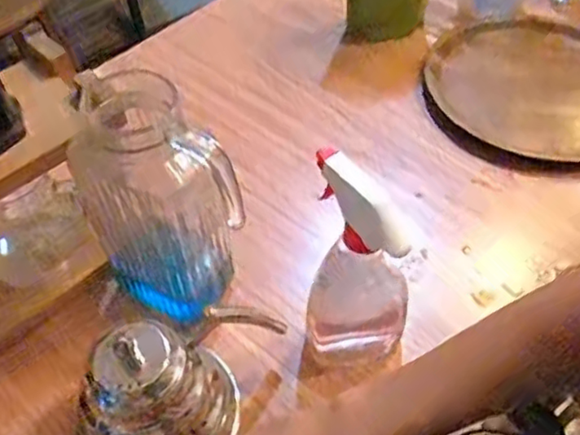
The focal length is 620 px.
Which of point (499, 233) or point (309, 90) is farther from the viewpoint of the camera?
point (309, 90)

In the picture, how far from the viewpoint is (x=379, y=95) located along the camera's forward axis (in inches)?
33.01

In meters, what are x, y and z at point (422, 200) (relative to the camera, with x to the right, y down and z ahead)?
(0.157, -0.020, 0.736)

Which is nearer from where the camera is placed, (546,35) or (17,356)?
(17,356)

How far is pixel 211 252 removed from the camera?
1.960 ft

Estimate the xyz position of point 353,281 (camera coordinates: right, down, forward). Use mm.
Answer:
(55, 55, 534)

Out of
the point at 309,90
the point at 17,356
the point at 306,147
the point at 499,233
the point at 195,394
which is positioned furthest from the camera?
the point at 309,90

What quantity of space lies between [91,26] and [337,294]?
2.207 meters

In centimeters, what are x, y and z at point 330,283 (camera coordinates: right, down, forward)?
(3.5, 5.8, 53.8)

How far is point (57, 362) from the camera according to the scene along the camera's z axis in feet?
2.004

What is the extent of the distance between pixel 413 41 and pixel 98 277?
1.892ft

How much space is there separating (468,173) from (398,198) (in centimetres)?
9.5

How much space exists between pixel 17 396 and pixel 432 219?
0.478 m

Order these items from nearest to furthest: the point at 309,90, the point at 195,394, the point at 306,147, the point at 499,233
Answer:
the point at 195,394 → the point at 499,233 → the point at 306,147 → the point at 309,90

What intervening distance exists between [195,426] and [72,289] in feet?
0.676

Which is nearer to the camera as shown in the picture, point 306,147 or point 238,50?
point 306,147

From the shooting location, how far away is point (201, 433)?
0.516 meters

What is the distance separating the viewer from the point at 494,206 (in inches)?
28.28

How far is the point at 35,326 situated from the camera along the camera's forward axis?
61.4 centimetres

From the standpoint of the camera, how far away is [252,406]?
0.572 m

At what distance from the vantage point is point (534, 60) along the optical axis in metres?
0.888

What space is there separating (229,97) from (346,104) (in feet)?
0.538

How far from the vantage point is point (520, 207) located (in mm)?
715
